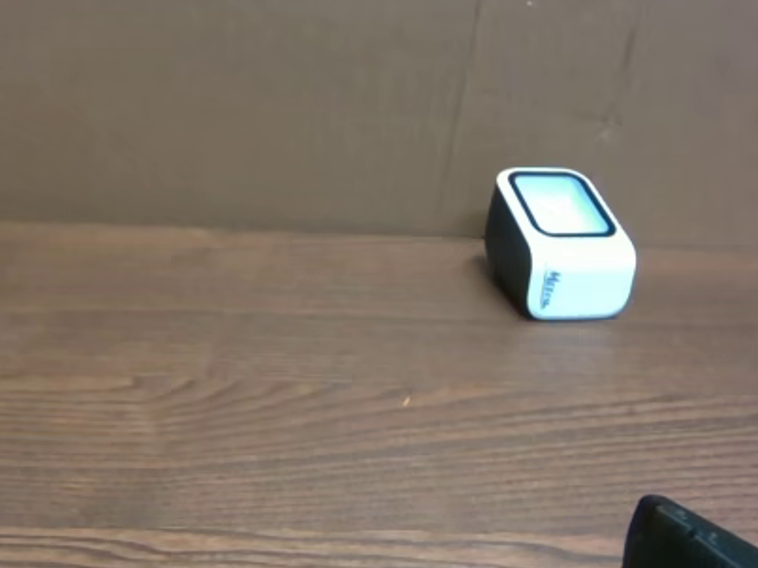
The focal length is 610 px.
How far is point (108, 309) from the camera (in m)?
0.467
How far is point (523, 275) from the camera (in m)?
0.485
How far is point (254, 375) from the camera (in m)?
0.405
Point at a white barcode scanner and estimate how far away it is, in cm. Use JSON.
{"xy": [557, 243], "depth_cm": 46.9}
